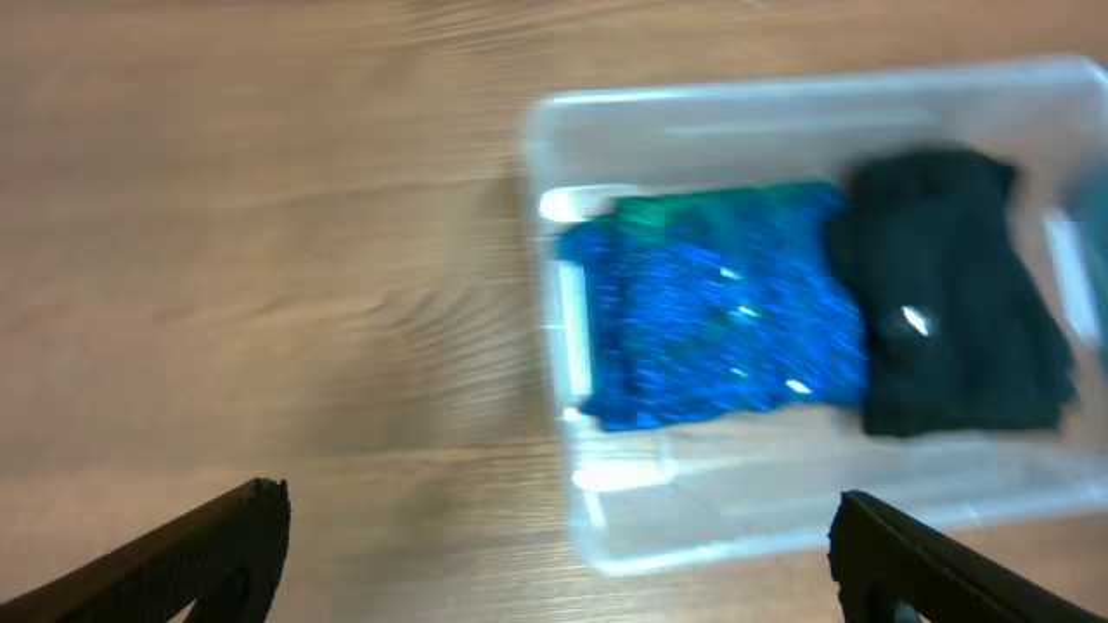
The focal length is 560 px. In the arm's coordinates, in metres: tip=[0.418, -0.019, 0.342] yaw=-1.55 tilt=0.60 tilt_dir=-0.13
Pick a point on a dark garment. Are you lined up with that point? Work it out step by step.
Dark garment: pixel (972, 360)
Going straight down, the gripper lands at: (510, 415)
Error right in the picture ≈ 0.316 m
Error up in the picture ≈ 0.041 m
Picture right, in the arm's axes = (cos(yaw), sin(yaw)) = (cos(-1.55), sin(-1.55)) = (0.021, -1.000)
Picture up, in the arm's axes = (-sin(yaw), cos(yaw)) = (1.000, 0.021)
Move = error right × picture right + error up × picture up = 0.316 × (0.021, -1.000) + 0.041 × (1.000, 0.021) = (0.048, -0.315) m
Target = tip + move = (0.418, -0.019) + (0.048, -0.315) = (0.466, -0.334) m
Distance to move = √(0.048² + (-0.315)²) = 0.319 m
Lined up (within 0.02 m)? 0.319 ≥ 0.02, so no
